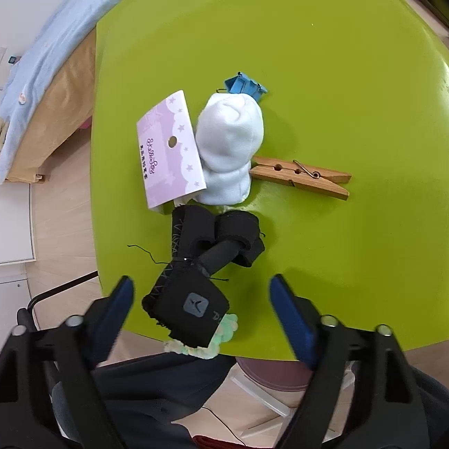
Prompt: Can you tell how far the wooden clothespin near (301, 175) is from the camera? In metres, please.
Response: Looks like 0.105 meters.

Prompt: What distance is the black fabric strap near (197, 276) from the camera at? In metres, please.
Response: It's about 0.095 meters away.

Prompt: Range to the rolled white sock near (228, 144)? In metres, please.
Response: Estimated at 0.096 meters.

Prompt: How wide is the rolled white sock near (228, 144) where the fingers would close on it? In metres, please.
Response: I'd put it at 0.032 meters.

